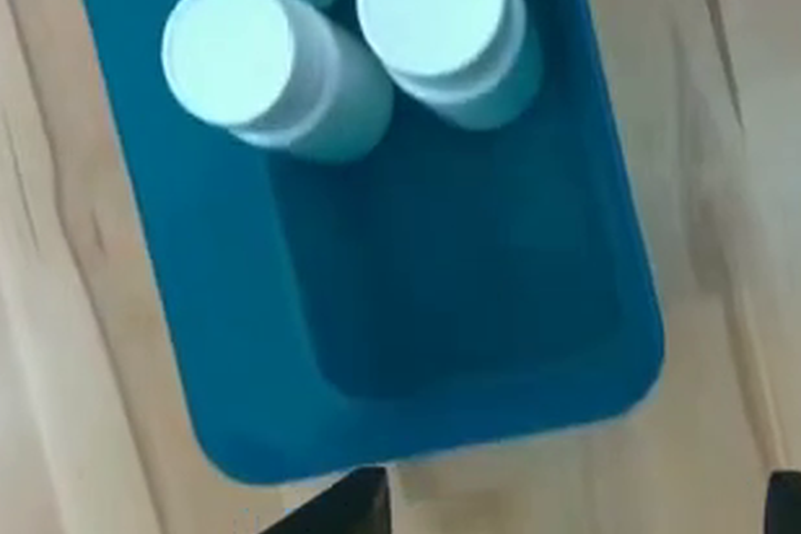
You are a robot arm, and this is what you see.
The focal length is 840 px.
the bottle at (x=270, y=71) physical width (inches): 1.5
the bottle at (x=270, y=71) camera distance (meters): 0.203
